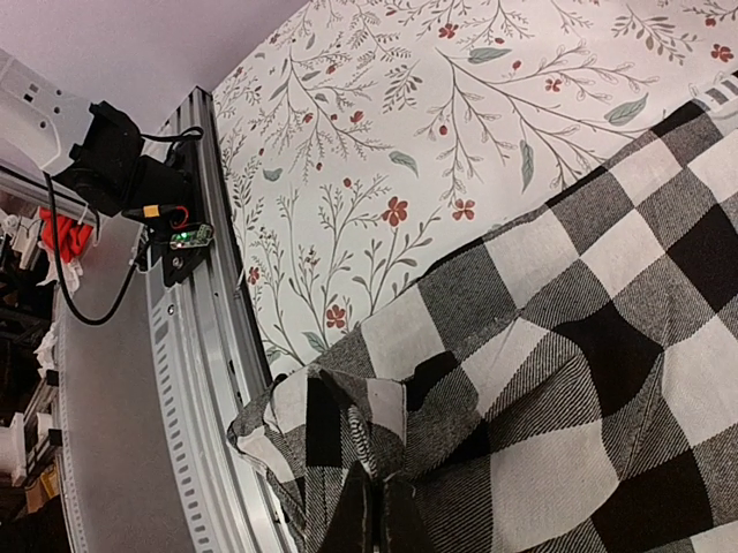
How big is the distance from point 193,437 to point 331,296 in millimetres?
180

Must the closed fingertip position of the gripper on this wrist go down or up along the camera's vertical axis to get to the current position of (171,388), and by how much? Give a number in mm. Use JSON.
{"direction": "down", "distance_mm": 54}

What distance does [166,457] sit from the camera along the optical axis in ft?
1.004

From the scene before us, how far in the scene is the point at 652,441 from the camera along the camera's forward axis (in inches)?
4.24

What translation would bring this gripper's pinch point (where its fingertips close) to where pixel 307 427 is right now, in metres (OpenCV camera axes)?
(-0.035, 0.030, 0.104)

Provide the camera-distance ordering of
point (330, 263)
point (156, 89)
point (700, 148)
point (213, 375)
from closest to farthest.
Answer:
point (700, 148) → point (330, 263) → point (213, 375) → point (156, 89)

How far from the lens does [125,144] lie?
0.299 m

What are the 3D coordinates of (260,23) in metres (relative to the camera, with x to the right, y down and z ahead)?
(-0.154, -0.348, 0.454)

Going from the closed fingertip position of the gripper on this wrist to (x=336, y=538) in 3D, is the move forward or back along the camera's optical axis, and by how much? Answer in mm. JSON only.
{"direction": "back", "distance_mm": 33}

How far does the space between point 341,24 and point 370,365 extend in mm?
341

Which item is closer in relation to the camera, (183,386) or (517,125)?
(517,125)

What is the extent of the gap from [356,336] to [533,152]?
145 mm

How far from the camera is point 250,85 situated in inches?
15.93

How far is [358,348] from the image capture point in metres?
0.203

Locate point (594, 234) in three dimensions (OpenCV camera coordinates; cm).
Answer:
(10.3, -1.8, 16.1)

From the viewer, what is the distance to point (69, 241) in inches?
22.45

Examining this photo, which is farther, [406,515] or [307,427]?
[307,427]

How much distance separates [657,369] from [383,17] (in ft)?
1.169

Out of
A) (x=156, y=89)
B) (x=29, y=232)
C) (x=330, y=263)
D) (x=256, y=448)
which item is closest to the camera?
(x=256, y=448)

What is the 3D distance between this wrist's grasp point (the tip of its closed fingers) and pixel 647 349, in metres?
0.107

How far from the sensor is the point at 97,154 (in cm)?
27.4

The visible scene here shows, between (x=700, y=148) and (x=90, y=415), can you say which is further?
(x=90, y=415)

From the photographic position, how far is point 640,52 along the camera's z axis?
0.182 m

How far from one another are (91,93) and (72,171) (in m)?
0.285

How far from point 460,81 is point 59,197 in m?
0.646

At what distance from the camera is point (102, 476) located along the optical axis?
1.237 feet

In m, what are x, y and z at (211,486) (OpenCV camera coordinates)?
(-0.128, 0.171, 0.267)
